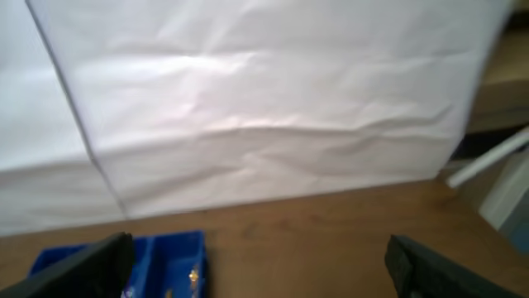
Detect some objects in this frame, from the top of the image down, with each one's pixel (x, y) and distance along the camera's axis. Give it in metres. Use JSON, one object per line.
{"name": "white paper sheet", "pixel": [184, 105], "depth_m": 0.498}
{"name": "white paper sheet", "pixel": [48, 179], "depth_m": 0.540}
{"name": "blue plastic tray", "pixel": [163, 264], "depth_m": 0.521}

